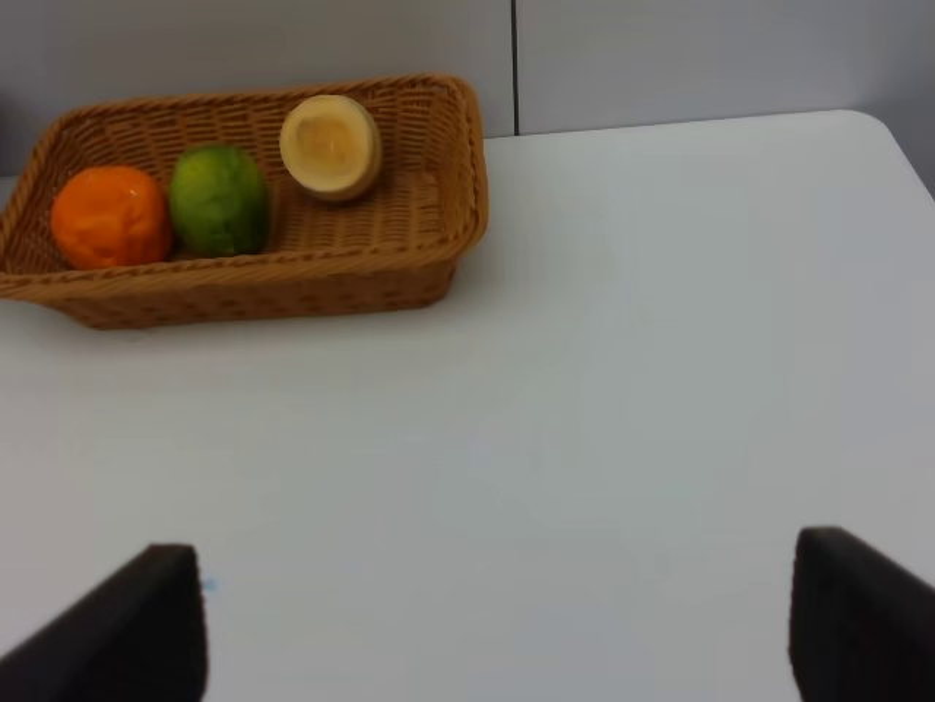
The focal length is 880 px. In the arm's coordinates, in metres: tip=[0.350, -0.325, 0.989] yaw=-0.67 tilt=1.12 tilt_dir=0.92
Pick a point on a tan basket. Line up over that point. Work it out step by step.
Tan basket: pixel (382, 252)
Spot straight below the gripper: below the image
Error right in the image ≈ -0.059 m
Error up in the image ≈ 0.311 m
Image right, in the arm's axes = (cos(yaw), sin(yaw)) = (cos(-0.67), sin(-0.67)) = (0.784, -0.621)
Image up, in the arm's axes = (-sin(yaw), cos(yaw)) = (0.621, 0.784)
Move = error right × image right + error up × image up = -0.059 × (0.784, -0.621) + 0.311 × (0.621, 0.784) = (0.147, 0.280) m
Target = tip + move = (0.350, -0.325) + (0.147, 0.280) = (0.497, -0.045) m
Distance to move = √(0.147² + 0.280²) = 0.316 m
Lined up to begin with (within 0.02 m)? 0.316 ≥ 0.02, so no
